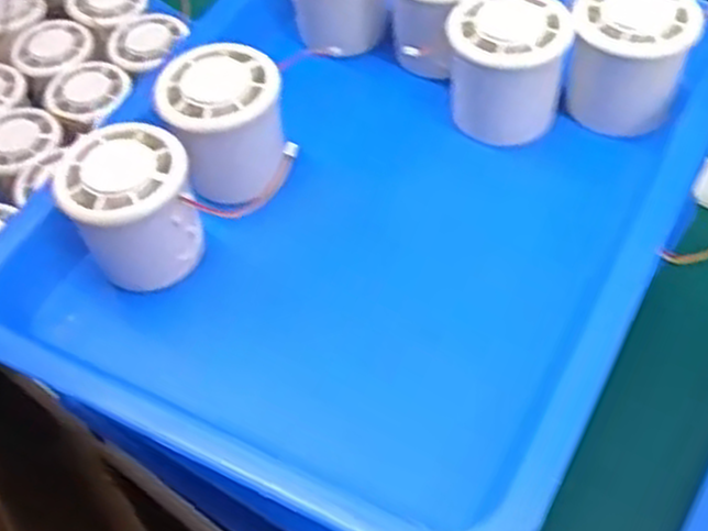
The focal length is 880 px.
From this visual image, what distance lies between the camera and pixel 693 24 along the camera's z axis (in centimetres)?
41.1

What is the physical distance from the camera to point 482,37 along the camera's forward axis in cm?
41.4

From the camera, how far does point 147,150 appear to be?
15.39 inches

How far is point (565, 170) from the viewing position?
1.625ft

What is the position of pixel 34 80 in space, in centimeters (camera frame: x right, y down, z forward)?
(-22.1, -12.8, 60.7)

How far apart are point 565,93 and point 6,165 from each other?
0.350m

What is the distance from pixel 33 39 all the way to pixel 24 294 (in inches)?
12.25

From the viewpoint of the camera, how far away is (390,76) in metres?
0.484

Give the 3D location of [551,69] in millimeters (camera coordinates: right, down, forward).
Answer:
(96, -95, 431)

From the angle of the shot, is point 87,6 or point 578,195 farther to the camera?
point 87,6

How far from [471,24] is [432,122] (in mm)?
77

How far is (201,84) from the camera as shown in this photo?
41.2cm

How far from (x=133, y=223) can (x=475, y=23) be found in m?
0.185

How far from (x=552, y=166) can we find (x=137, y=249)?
0.238 m

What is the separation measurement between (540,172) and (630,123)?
68mm

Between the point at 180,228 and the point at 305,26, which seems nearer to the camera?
the point at 180,228

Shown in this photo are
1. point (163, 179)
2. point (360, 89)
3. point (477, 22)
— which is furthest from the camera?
point (360, 89)

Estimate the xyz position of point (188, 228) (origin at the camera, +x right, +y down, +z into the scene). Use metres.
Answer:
(-0.075, -0.017, 0.398)

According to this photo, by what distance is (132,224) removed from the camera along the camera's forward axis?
1.217ft

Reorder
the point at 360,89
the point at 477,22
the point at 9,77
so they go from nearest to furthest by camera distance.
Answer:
1. the point at 477,22
2. the point at 360,89
3. the point at 9,77

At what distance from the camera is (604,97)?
1.407 ft

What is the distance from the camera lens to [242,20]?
0.498m

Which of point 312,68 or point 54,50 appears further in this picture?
point 54,50
